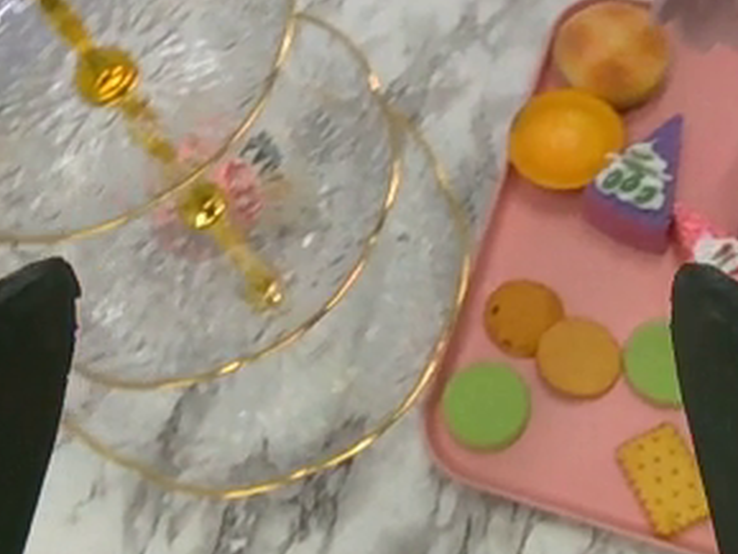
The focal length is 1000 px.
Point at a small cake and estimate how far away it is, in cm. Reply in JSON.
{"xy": [609, 52], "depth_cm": 56.8}
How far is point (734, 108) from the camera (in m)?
0.58
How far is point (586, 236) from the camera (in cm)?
55.5
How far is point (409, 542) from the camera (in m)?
0.50
